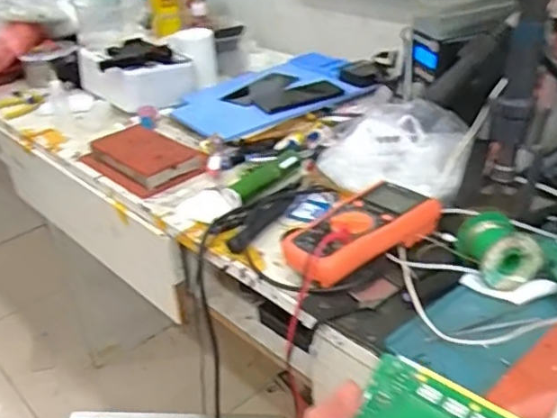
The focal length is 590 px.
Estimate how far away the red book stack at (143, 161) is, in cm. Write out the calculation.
Opposite edges: (80, 159), (206, 163)
Physical span across the line of sight ≈ 20.0 cm
Apparent span = √((206 − 80)² + (163 − 159)²) = 126 px
Distance = focal length × physical span ÷ apparent span = 590 × 20.0 ÷ 126 = 93.7 cm
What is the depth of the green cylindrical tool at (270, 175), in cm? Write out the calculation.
Opposite edges: (235, 193), (301, 154)
Physical span across the line of sight ≈ 11.1 cm
Apparent span = √((301 − 235)² + (193 − 154)²) = 77 px
Distance = focal length × physical span ÷ apparent span = 590 × 11.1 ÷ 77 = 85.1 cm
